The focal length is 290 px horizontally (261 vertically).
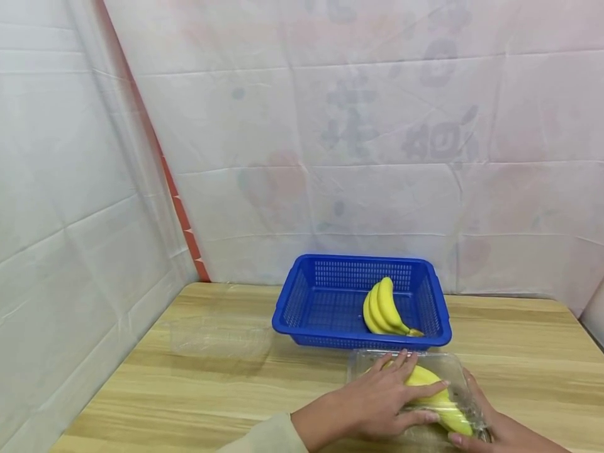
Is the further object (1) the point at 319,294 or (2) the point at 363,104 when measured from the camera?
(1) the point at 319,294

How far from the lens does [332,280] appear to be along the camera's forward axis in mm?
783

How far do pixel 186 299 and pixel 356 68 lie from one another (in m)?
0.72

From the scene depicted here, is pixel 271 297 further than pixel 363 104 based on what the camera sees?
Yes

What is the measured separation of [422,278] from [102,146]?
744mm

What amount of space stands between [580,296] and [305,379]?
25.35 inches

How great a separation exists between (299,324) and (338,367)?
13.6cm

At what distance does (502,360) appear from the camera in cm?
53.7

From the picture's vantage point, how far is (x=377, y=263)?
746 millimetres

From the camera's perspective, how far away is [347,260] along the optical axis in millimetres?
758

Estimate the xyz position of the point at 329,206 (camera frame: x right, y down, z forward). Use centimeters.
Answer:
(6.7, -5.1, 67.8)

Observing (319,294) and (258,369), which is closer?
(258,369)

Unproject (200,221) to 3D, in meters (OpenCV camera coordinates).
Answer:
(-0.250, -0.013, 0.758)

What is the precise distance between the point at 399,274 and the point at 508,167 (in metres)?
0.37

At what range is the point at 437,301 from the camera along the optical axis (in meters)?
0.59

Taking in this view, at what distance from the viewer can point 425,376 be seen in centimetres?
48.9

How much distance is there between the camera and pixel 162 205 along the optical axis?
28.95 inches

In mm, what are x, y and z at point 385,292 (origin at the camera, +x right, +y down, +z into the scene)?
(190, 168, 648)

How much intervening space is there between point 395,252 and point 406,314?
0.557 feet

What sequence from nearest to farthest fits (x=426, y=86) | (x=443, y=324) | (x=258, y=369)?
(x=426, y=86), (x=443, y=324), (x=258, y=369)

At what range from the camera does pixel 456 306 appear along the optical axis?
713 mm

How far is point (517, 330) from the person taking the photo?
23.27 inches

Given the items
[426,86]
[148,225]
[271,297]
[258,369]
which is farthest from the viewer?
[271,297]
